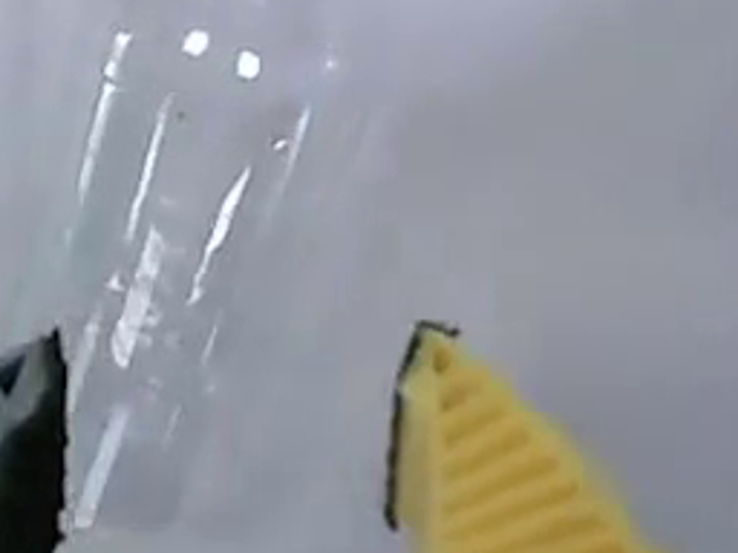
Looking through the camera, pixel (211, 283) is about 0.23 m away.
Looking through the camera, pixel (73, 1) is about 0.20 m away.
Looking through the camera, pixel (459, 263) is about 0.22 m away.
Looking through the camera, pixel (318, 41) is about 0.20 m away.
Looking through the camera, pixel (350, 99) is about 0.21 m away.
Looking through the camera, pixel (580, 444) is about 0.24 m away.
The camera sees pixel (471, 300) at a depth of 0.22 m.
